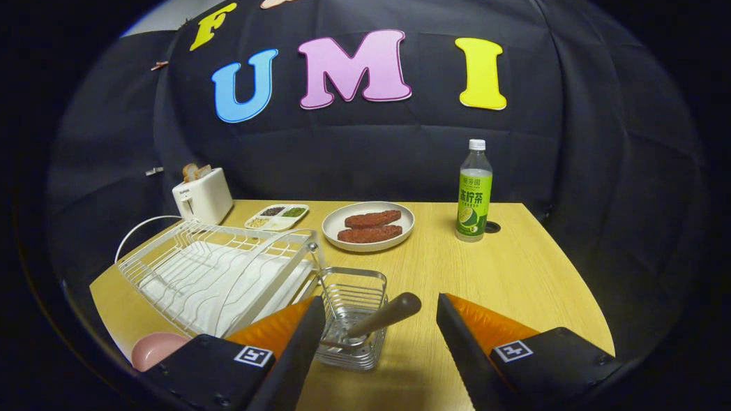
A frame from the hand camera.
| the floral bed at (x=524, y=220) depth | Not in frame. |
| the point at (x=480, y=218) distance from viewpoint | 383 mm. |
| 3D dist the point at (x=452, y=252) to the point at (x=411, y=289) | 124 mm. |
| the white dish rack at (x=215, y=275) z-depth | 357 mm. |
